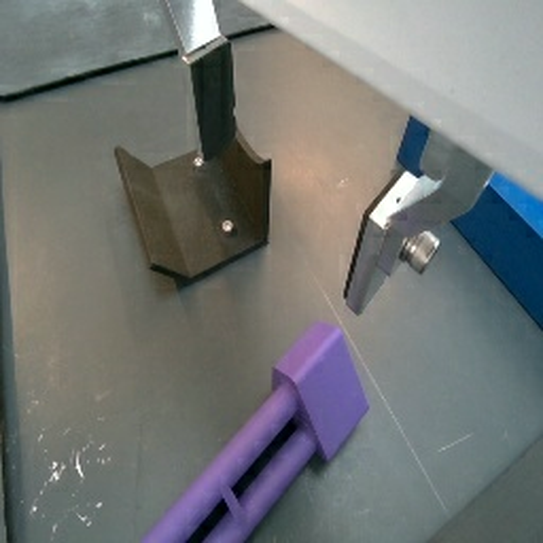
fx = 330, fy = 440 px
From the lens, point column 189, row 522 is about 17.3 cm away.
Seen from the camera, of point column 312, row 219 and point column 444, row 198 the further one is point column 312, row 219.
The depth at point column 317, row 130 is 39.3 cm.
